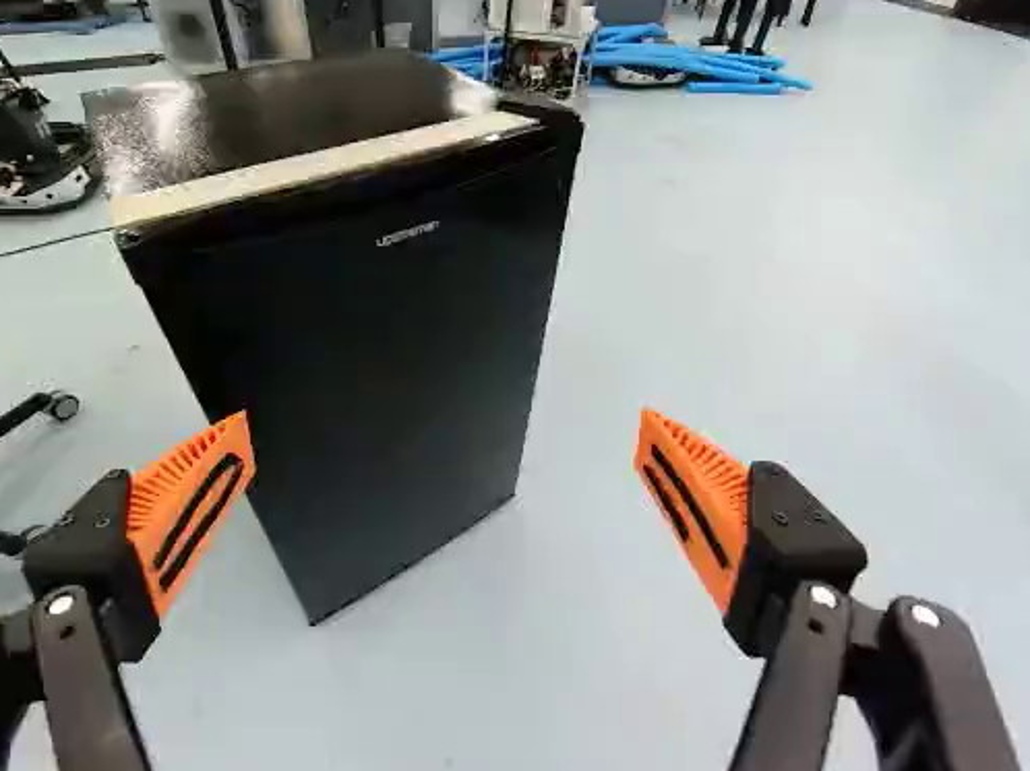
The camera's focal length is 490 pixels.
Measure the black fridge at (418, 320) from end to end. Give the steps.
Physical size: about 83.7 cm
Edge pixels: (287, 65), (509, 497)
Size in pixels = sqrt((509 - 287)^2 + (497 - 65)^2) = 486 px
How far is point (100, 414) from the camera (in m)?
1.230
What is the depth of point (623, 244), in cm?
180.7
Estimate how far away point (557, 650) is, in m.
0.847
